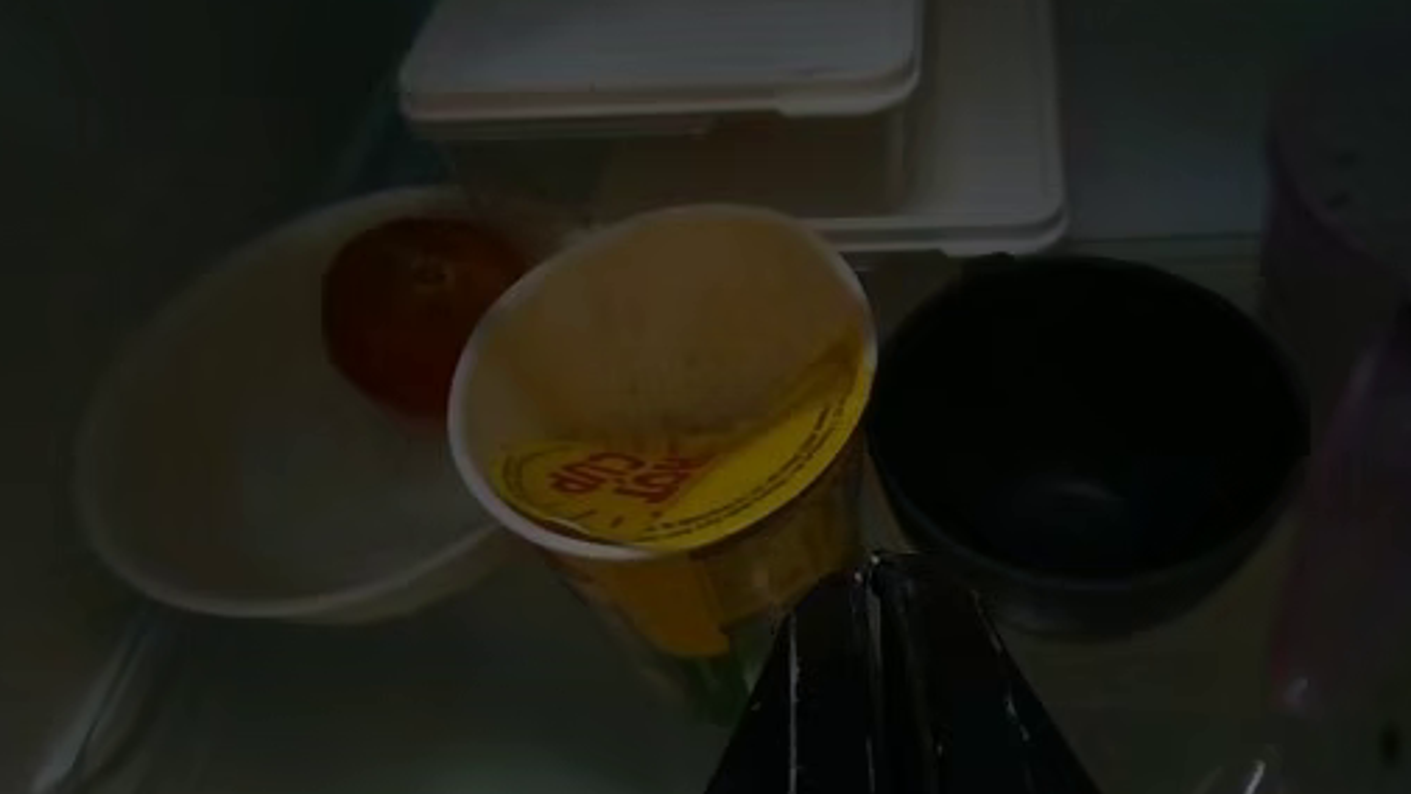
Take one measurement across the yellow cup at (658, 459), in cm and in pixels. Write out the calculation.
Actual size: about 8.8 cm
Endpoints: (560, 565), (840, 264)
Size in the image = sqrt((840 - 560)^2 + (565 - 264)^2) = 411 px
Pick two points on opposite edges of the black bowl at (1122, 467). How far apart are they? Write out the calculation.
Actual size: about 9.9 cm
Endpoints: (938, 296), (1233, 570)
Size in the image = sqrt((1233 - 938)^2 + (570 - 296)^2) = 403 px
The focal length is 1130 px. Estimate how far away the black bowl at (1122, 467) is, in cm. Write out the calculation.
Distance = focal length * actual size / size in the image = 1130 * 9.9 / 403 = 27.8 cm
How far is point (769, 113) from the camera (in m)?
0.303
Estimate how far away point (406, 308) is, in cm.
33.9
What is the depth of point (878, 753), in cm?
7.7
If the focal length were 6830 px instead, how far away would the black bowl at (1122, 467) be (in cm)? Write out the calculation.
Distance = focal length * actual size / size in the image = 6830 * 9.9 / 403 = 167.8 cm
